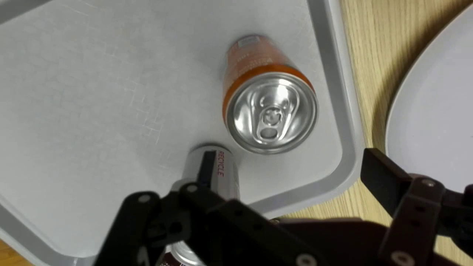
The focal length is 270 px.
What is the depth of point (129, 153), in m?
0.28
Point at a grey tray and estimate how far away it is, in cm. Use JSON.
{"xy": [112, 62], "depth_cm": 23.6}
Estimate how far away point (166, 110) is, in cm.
26.1
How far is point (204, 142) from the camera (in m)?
0.28
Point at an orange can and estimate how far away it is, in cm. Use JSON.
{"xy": [270, 100], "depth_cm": 15.5}
